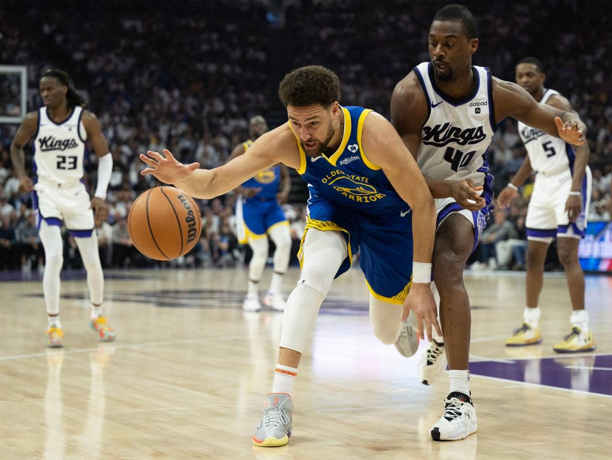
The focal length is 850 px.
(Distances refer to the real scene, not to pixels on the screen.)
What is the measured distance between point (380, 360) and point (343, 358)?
0.26m

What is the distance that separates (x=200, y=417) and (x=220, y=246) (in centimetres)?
1393

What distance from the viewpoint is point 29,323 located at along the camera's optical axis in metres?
8.17

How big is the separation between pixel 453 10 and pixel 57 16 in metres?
20.6

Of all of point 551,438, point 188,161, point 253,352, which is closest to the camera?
point 551,438

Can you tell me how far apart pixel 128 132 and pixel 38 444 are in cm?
1738

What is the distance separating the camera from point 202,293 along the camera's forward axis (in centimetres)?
1159

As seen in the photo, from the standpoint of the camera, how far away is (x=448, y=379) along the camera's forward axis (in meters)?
5.31

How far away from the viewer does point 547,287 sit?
496 inches

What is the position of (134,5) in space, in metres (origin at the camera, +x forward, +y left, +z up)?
(24.28, 4.91, 6.42)

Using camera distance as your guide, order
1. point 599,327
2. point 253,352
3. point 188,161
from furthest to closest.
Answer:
point 188,161 > point 599,327 > point 253,352

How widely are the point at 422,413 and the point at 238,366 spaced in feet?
5.87

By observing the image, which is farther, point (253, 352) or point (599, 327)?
point (599, 327)

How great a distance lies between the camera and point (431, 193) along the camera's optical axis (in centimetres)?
400

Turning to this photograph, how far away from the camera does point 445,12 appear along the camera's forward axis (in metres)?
4.08

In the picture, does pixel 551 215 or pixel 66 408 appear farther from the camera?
pixel 551 215

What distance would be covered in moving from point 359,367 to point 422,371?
98 centimetres

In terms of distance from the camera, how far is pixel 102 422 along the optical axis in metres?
3.95

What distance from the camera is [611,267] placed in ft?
49.8

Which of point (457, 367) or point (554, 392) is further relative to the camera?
point (554, 392)

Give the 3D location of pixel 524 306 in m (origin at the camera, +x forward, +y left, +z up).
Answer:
(9.91, -2.55, -0.89)

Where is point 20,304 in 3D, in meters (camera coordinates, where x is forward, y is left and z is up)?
(9.97, 3.36, -0.88)

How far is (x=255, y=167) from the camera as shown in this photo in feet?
12.6
